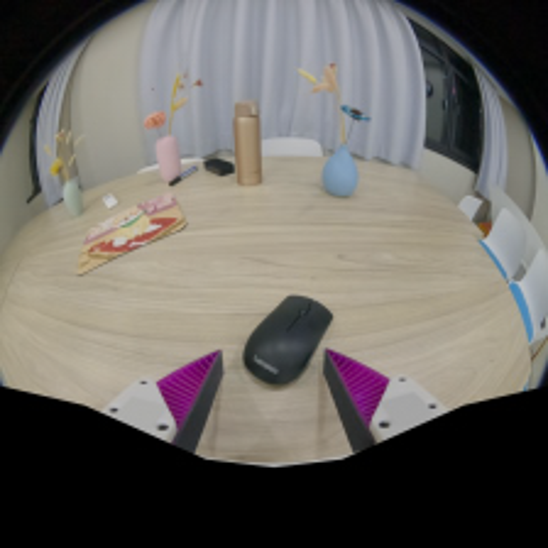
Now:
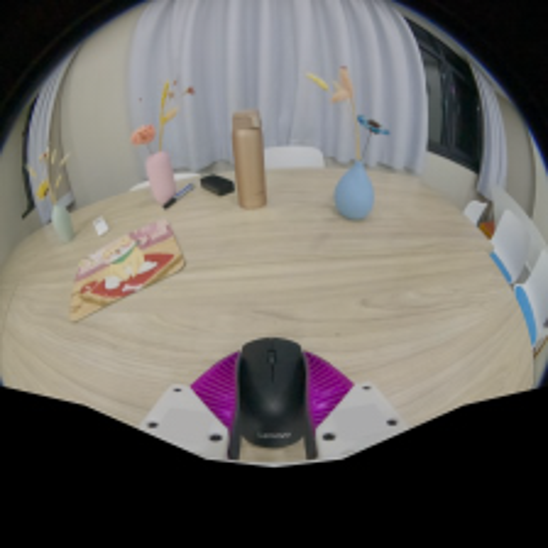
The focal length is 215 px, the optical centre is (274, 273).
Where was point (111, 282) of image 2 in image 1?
[118, 241]
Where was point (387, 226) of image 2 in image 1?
[371, 204]
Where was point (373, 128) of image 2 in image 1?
[355, 116]
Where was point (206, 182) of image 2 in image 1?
[209, 164]
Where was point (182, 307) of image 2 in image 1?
[181, 255]
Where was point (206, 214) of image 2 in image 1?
[208, 189]
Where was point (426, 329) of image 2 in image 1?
[401, 284]
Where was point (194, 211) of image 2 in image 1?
[197, 187]
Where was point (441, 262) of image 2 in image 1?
[422, 236]
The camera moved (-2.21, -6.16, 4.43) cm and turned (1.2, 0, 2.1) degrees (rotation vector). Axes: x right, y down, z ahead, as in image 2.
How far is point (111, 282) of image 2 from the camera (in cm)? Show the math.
Match in image 1: (118, 241)
Lens distortion: too large to triangulate
Estimated depth ≈ 29.5 cm
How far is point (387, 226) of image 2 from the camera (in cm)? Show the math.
Match in image 1: (371, 204)
Lens distortion: too large to triangulate
Estimated depth ≈ 41.7 cm
